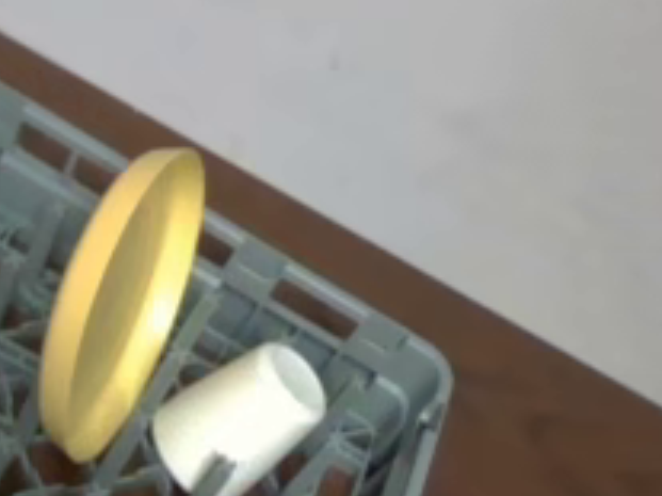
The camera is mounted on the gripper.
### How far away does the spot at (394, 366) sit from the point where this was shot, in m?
Roughly 0.698 m.

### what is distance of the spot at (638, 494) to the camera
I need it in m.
Roughly 0.851 m.

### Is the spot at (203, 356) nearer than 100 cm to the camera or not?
Yes.

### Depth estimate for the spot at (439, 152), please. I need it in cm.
Roughly 83.2 cm.

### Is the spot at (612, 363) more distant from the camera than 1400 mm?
No.

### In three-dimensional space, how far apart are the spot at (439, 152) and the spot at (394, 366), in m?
Roughly 0.210 m.

